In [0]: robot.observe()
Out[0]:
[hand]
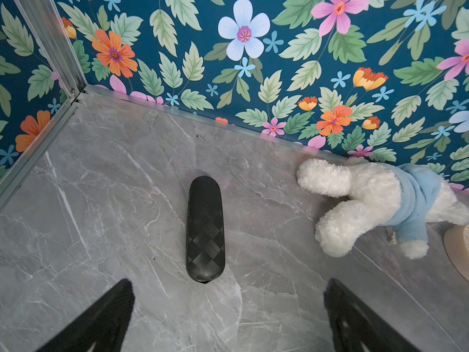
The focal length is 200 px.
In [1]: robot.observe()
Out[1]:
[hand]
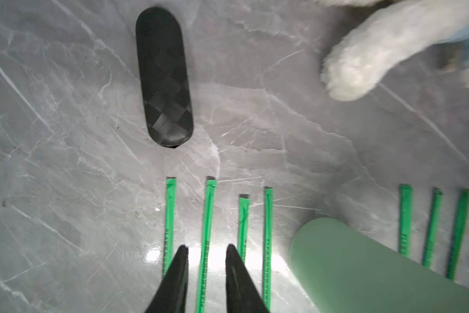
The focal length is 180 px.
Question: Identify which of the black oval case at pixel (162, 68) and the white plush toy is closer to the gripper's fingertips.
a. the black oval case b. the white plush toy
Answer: a

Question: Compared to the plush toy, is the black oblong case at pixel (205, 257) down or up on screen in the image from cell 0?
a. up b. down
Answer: b

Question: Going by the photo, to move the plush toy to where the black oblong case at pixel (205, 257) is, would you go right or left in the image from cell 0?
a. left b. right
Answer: a

